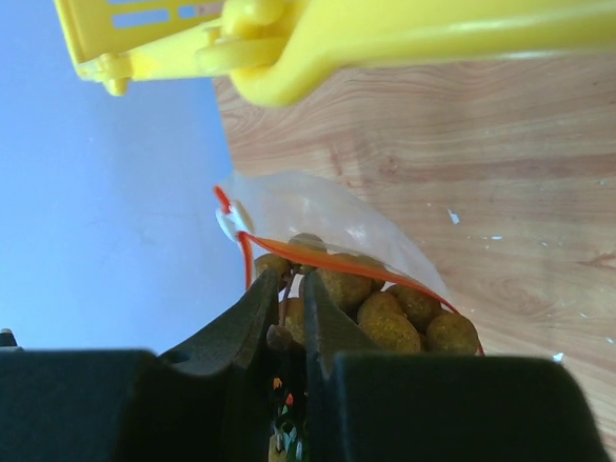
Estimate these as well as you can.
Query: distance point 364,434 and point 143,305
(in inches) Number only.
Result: 30.8
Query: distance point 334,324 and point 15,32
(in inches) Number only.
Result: 29.8
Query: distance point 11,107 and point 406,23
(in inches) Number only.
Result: 29.7
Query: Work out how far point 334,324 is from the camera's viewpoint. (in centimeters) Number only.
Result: 9.3
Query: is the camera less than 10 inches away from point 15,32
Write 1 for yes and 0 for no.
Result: 0
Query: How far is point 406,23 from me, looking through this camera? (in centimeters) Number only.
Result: 4.6
